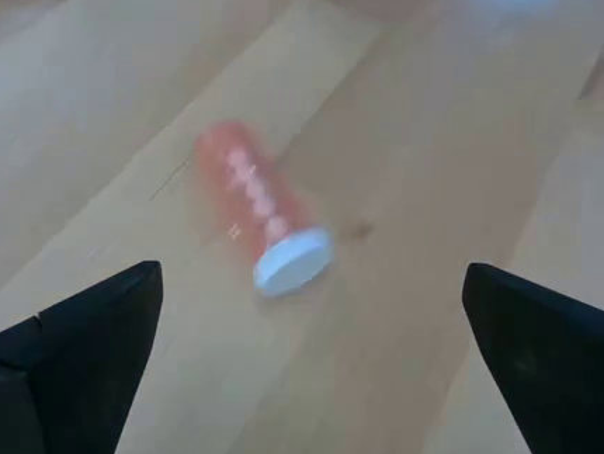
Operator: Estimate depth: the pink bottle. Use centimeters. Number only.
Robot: 17.2
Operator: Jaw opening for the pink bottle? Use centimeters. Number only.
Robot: 2.8
